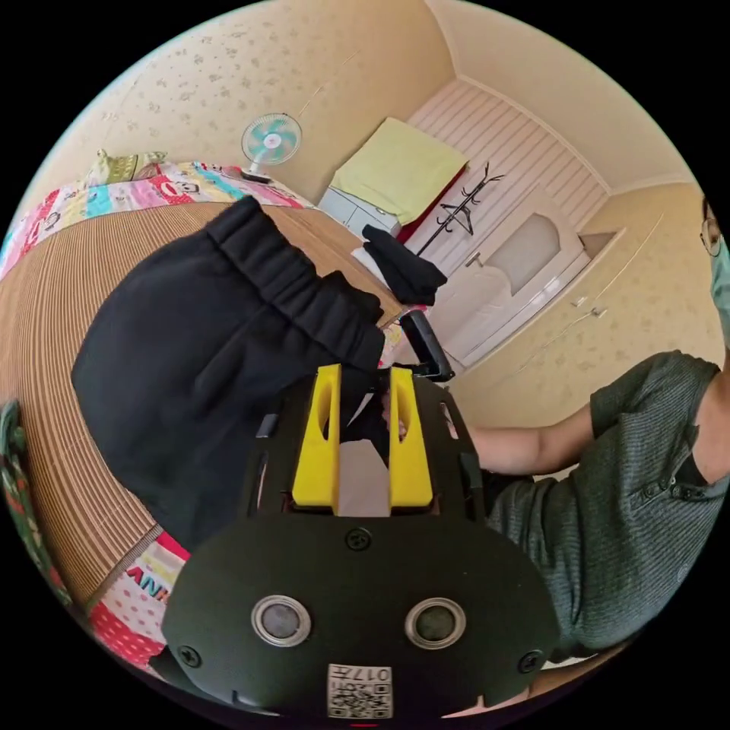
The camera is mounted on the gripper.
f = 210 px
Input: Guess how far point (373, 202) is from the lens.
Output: 1.80m
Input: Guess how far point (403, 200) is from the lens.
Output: 1.75m
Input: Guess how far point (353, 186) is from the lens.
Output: 1.78m
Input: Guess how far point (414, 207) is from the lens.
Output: 1.76m
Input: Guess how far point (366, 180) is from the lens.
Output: 1.73m
